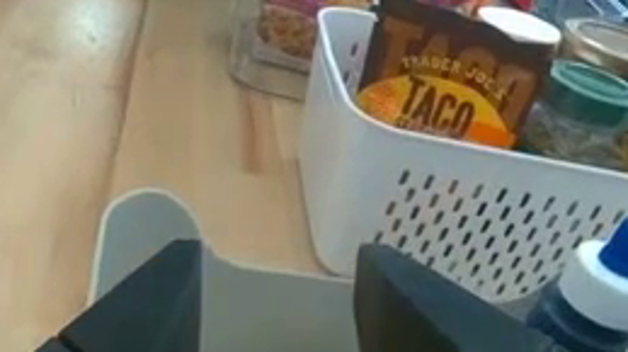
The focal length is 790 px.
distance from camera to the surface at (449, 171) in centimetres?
34.1 cm
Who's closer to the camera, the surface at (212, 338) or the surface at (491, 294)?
the surface at (212, 338)
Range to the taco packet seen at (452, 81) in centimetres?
36.5 cm
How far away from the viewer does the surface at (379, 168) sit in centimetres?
34.0 cm
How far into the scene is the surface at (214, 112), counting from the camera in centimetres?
48.9 cm
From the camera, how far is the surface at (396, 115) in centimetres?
38.3 cm
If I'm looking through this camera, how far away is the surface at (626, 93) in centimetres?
36.5 cm
